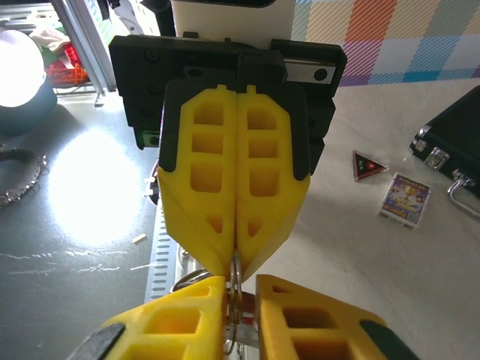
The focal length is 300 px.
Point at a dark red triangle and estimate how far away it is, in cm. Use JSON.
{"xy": [365, 166], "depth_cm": 52.6}
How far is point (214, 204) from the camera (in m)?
0.091
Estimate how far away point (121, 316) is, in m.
0.068
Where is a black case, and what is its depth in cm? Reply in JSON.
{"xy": [447, 142], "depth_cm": 47.5}
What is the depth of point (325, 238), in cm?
45.4
